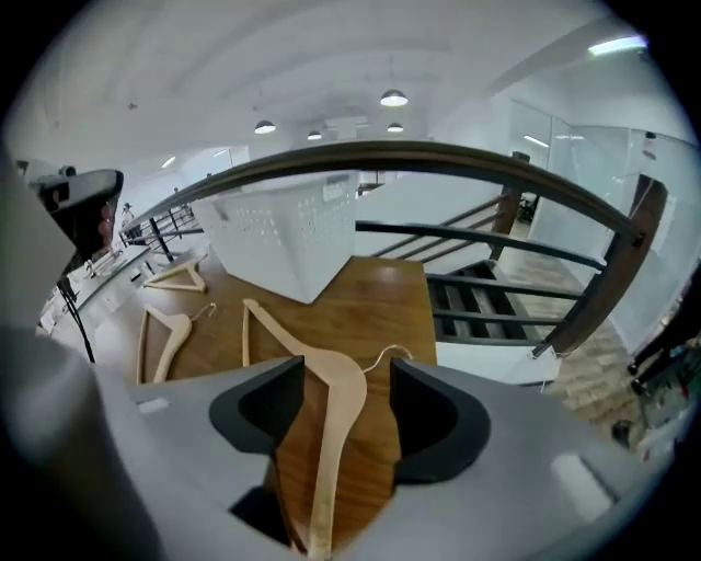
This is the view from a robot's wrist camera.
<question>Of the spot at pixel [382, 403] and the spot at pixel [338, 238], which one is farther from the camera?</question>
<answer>spot at pixel [338, 238]</answer>
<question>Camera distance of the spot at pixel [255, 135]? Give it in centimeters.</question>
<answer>410.1</answer>
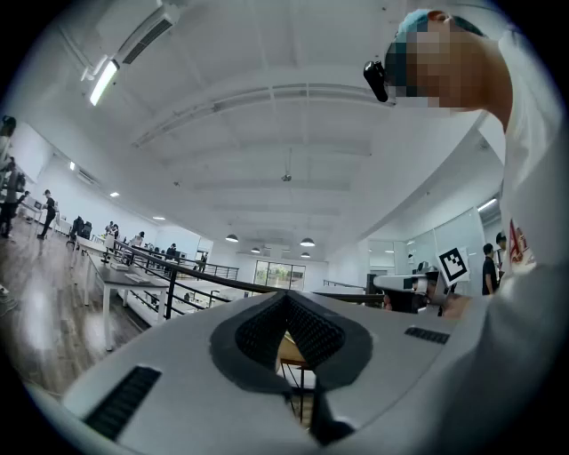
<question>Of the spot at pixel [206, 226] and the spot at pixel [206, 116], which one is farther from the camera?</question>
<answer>spot at pixel [206, 226]</answer>
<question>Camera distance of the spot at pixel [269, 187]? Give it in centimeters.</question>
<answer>399.0</answer>
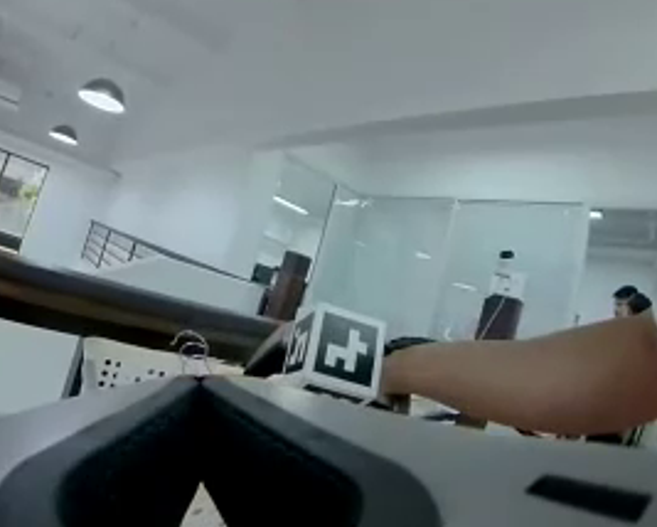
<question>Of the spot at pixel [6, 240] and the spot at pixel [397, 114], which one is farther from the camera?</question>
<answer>spot at pixel [6, 240]</answer>
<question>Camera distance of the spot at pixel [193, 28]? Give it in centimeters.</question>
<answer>353.7</answer>
